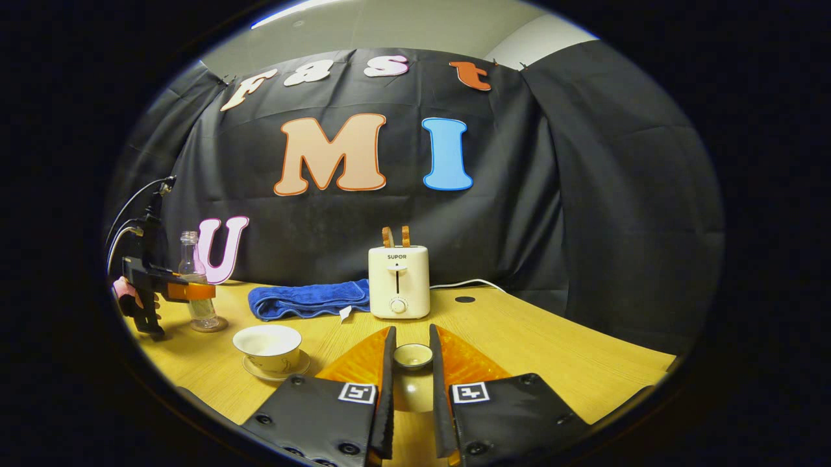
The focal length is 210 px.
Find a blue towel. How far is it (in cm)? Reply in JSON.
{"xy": [310, 300], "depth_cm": 45.1}
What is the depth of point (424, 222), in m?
0.684
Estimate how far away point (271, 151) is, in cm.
59.0
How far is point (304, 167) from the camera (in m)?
0.601
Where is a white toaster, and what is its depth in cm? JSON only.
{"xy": [399, 264], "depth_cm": 41.2}
